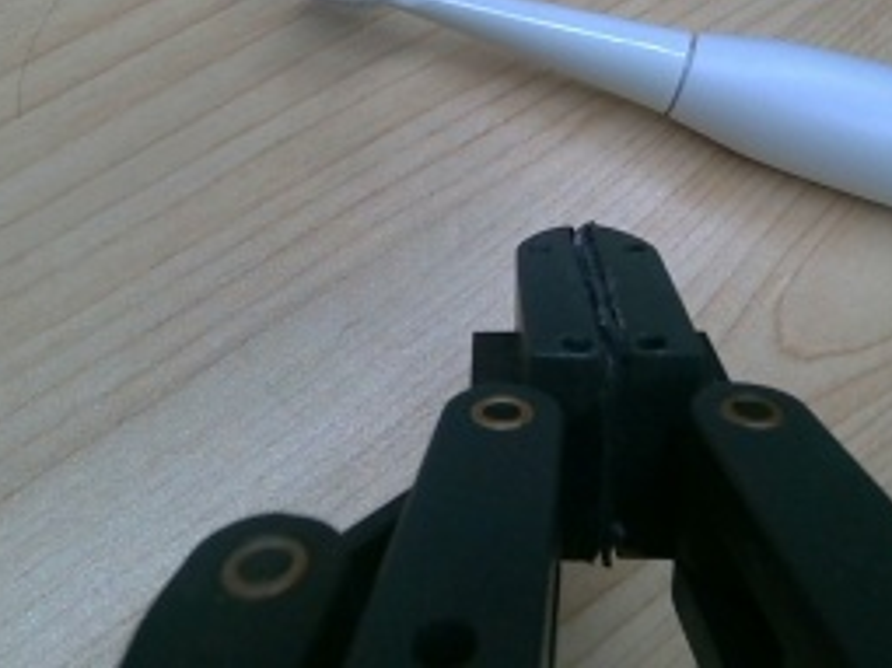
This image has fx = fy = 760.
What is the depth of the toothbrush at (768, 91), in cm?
13.8
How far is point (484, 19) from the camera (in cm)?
14.7
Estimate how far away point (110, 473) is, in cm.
11.6
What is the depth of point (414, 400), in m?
0.125
